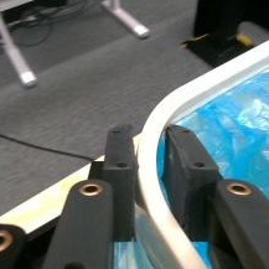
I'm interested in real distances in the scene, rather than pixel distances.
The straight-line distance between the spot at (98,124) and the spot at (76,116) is 0.13 meters.
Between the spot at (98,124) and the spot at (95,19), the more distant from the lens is the spot at (95,19).
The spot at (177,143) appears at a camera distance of 0.09 meters.
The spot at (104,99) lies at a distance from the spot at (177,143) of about 1.29 meters.
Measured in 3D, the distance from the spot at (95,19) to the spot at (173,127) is 1.86 meters.
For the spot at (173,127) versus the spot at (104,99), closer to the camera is the spot at (173,127).
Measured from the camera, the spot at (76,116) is 1.30 meters away.
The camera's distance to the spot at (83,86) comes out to 1.42 meters.
